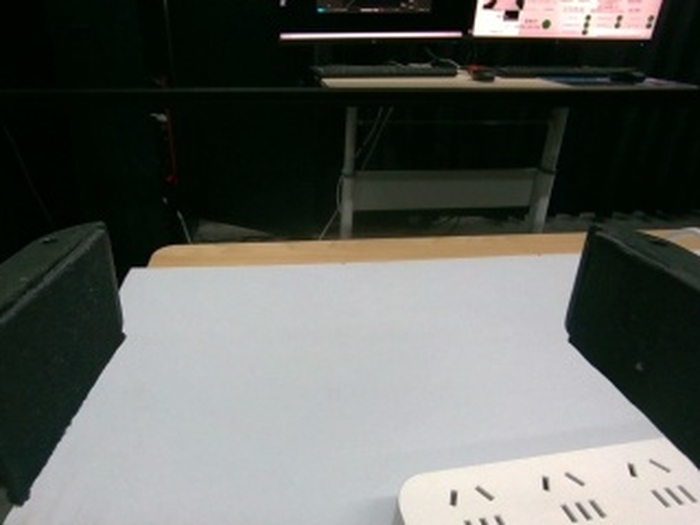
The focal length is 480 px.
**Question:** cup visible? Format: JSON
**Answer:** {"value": false}

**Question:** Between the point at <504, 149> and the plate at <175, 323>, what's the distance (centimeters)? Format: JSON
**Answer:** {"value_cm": null}

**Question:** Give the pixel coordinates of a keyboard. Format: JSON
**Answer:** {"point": [381, 71]}

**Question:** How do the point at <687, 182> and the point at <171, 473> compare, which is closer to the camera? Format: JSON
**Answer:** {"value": "point at <171, 473>"}

